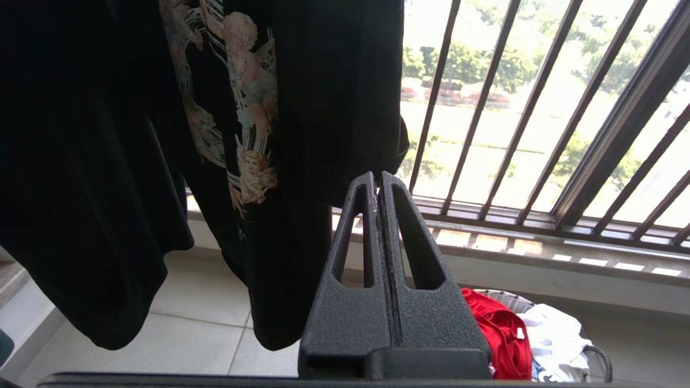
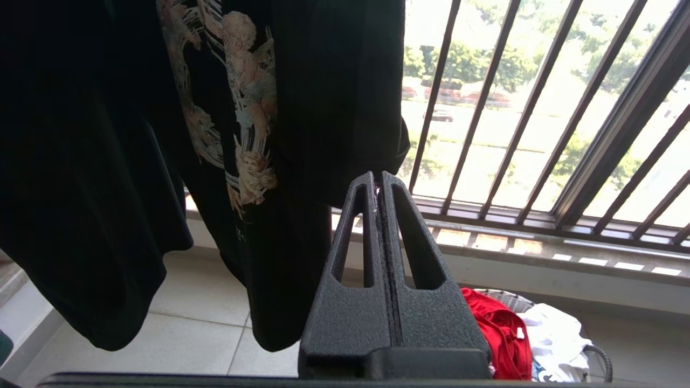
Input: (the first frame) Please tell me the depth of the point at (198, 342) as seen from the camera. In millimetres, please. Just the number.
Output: 1127
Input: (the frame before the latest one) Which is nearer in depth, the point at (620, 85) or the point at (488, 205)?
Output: point at (620, 85)
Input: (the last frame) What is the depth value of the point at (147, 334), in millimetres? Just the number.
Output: 1131
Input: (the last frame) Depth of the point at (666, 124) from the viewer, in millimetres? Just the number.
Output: 936
